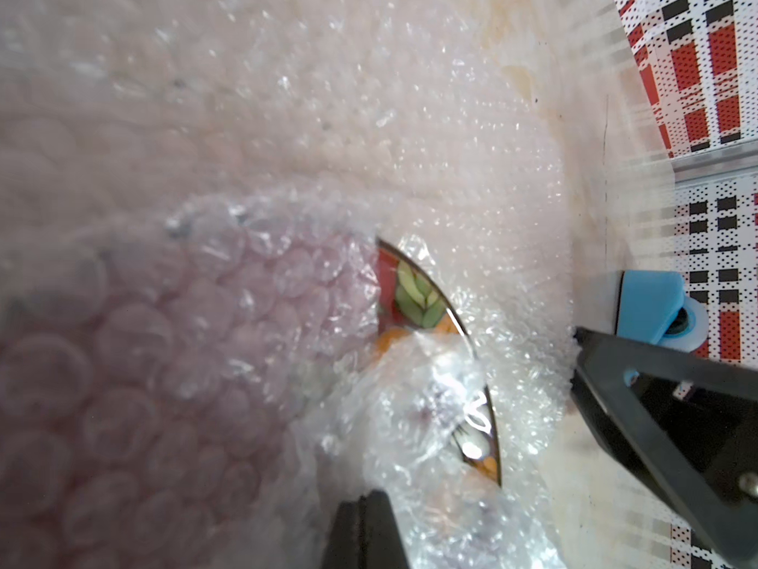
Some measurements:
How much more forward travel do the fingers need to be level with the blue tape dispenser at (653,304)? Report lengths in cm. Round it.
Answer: 22
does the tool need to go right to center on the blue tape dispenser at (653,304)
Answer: yes
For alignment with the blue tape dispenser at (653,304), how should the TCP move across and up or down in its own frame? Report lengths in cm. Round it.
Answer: right by 25, down by 5
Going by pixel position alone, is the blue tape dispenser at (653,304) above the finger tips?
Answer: yes
